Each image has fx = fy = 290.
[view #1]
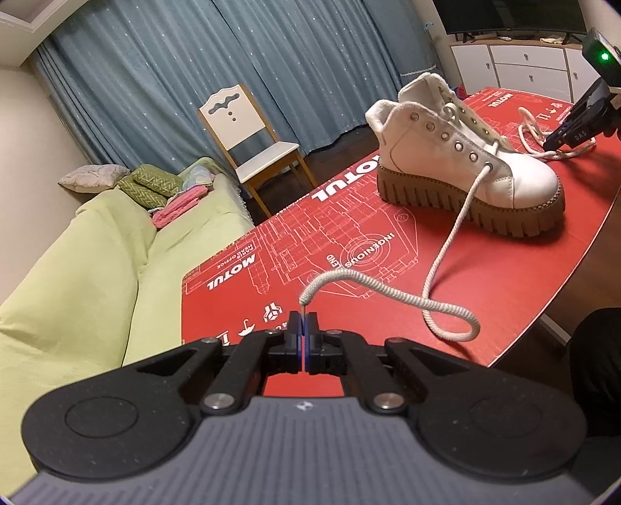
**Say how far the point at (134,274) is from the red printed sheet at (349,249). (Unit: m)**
1.28

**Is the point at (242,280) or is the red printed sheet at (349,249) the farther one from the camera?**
point at (242,280)

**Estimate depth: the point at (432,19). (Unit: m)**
1.72

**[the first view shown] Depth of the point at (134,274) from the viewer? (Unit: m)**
1.25

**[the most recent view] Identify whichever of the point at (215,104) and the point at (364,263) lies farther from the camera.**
point at (215,104)

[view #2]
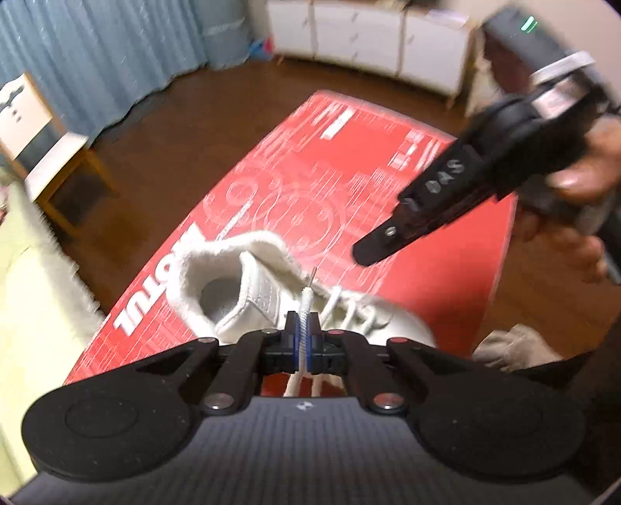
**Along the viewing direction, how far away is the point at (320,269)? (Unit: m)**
0.33

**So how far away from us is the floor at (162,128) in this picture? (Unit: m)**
1.65

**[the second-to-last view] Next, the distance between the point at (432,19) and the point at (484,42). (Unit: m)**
0.67

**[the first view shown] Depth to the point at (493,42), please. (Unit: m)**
1.27

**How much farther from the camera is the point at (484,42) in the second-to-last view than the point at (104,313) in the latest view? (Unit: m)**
0.33

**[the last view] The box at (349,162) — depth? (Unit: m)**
0.40

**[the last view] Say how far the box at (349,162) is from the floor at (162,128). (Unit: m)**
1.74

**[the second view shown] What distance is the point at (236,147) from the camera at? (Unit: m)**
1.44

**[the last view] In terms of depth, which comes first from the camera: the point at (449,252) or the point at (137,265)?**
point at (449,252)

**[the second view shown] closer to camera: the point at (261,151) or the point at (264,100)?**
point at (261,151)

